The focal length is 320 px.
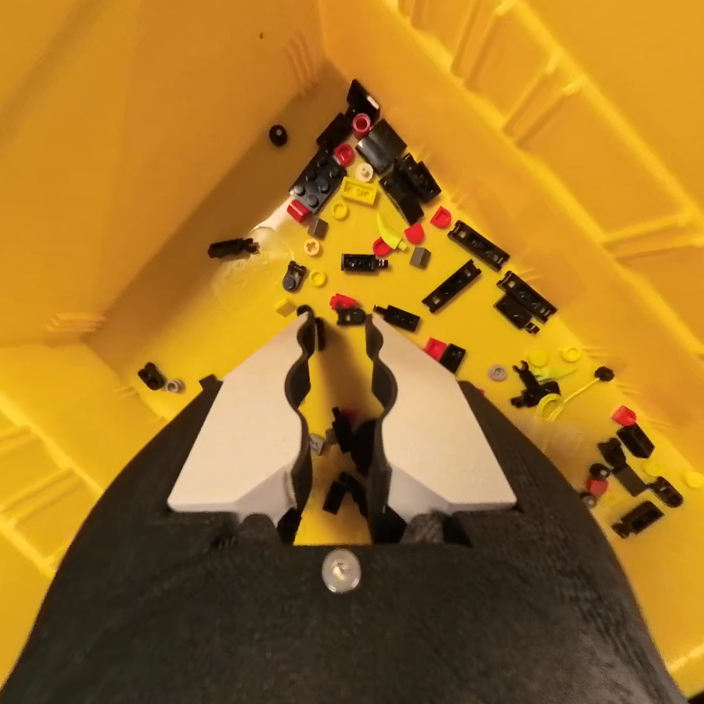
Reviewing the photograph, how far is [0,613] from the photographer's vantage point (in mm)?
89

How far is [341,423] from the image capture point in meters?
0.158

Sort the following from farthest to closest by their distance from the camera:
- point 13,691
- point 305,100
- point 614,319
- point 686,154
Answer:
point 305,100
point 614,319
point 686,154
point 13,691

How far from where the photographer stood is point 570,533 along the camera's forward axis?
6.0 centimetres

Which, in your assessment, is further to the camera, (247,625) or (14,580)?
(14,580)

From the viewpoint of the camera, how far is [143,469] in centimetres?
6.8

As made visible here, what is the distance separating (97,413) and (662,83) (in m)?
0.212

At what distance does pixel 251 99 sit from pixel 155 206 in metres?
0.059

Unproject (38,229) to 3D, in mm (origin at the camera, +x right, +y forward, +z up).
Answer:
(-108, 108, 42)

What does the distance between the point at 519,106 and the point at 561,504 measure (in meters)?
0.098

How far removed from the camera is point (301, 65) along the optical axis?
0.435 ft

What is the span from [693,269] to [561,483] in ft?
0.223

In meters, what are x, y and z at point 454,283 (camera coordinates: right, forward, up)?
(0.047, 0.150, 0.031)

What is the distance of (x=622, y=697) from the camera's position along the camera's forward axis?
0.040 m

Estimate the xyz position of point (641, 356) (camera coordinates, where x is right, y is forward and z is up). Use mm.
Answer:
(111, 127, -2)

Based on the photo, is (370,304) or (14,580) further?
(370,304)

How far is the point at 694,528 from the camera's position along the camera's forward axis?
149mm

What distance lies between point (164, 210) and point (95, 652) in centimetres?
15.2

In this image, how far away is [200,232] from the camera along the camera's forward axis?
15.7 cm

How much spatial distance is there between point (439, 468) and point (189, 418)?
0.062 metres

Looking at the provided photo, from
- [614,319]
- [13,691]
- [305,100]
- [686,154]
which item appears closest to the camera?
[13,691]

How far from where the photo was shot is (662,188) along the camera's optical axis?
0.076m

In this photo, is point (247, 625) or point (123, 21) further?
point (123, 21)
